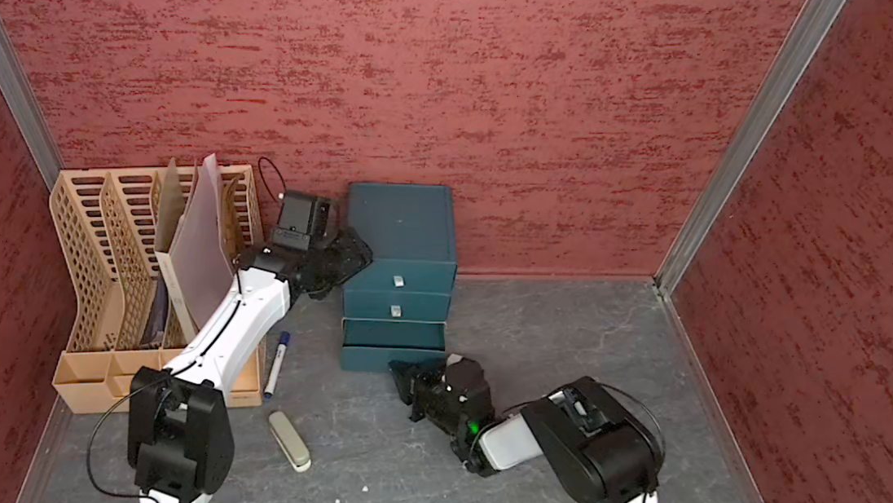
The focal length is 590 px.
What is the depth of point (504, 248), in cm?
122.1
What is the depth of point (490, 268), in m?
1.260
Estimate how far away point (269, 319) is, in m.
0.687
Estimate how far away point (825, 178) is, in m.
0.860
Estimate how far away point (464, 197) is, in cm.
111.7
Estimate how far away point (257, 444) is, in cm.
99.3
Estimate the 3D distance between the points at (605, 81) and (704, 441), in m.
0.618
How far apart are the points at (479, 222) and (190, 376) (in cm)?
75.2
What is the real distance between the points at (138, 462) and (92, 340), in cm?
58.4
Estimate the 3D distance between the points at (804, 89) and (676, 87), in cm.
17.8
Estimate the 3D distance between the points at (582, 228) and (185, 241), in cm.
77.8
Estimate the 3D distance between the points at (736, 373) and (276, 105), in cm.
93.4
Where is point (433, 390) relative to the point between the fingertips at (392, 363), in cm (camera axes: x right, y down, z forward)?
6.0, 3.8, -10.3
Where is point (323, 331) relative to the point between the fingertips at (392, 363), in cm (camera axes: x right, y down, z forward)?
-12.9, -5.7, 9.3
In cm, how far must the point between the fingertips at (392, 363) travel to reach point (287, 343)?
21.0
